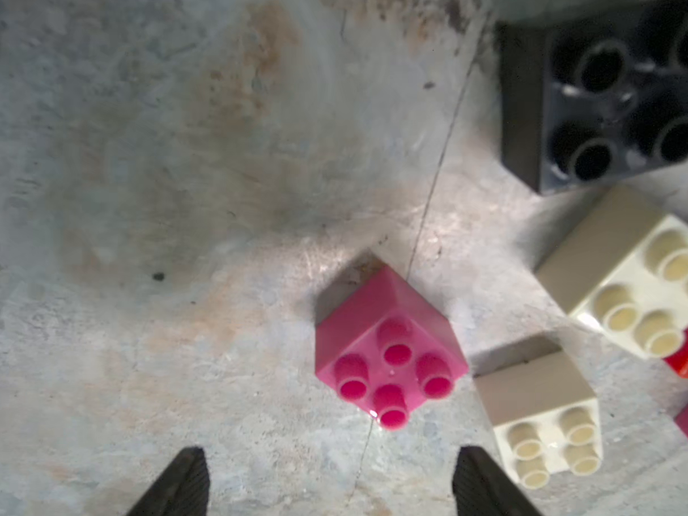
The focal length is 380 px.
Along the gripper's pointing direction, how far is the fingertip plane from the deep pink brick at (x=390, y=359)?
1.5cm
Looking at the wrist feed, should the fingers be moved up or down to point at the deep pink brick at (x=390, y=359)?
up
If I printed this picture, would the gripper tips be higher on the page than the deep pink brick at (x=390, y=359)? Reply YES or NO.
NO
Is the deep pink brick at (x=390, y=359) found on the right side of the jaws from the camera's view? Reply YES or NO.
YES
